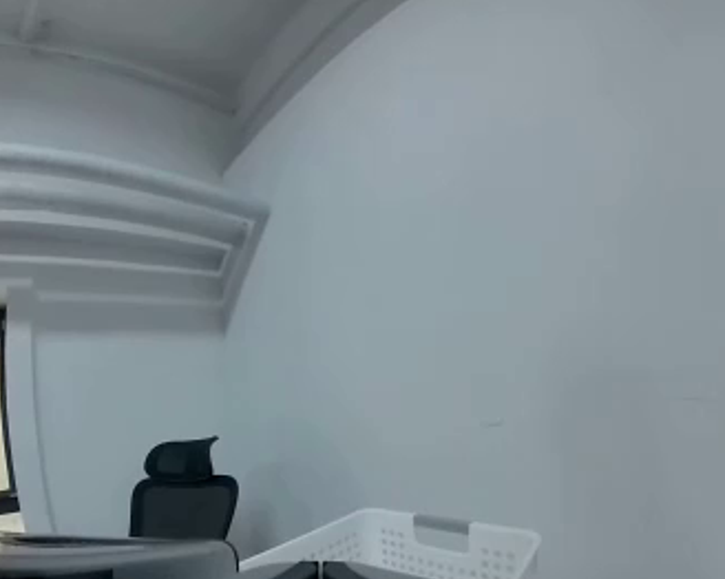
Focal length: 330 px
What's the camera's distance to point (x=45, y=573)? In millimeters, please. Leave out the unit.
42
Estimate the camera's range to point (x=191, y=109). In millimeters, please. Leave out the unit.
1866
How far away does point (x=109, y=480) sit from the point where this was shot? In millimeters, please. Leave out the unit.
963
